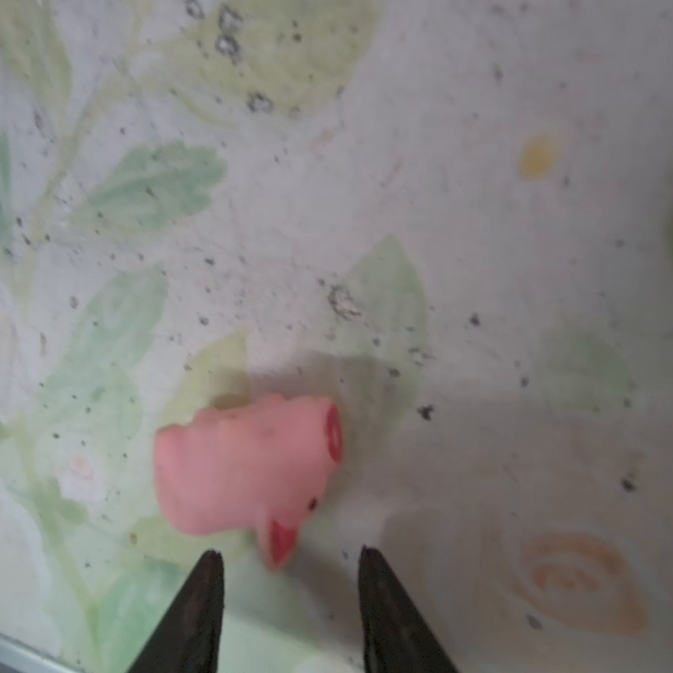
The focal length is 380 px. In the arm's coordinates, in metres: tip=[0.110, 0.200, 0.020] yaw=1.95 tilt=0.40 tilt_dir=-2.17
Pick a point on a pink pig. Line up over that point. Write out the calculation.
Pink pig: pixel (245, 466)
Spot straight below the gripper: (296, 540)
Offset right in the picture ≈ -0.004 m
Offset up in the picture ≈ 0.032 m
Picture right, in the arm's axes = (cos(yaw), sin(yaw)) = (cos(1.95), sin(1.95)) = (-0.370, 0.929)
Picture up, in the arm's axes = (-sin(yaw), cos(yaw)) = (-0.929, -0.370)
Move = offset right · picture right + offset up · picture up = -0.004 · (-0.370, 0.929) + 0.032 · (-0.929, -0.370) = (-0.028, -0.016) m
Goal = tip + move = (0.110, 0.200) + (-0.028, -0.016) = (0.082, 0.184) m
Distance to move = √((-0.028)² + (-0.016)²) = 0.032 m
Lined up before moving (within 0.02 m)? 0.032 ≥ 0.02, so no
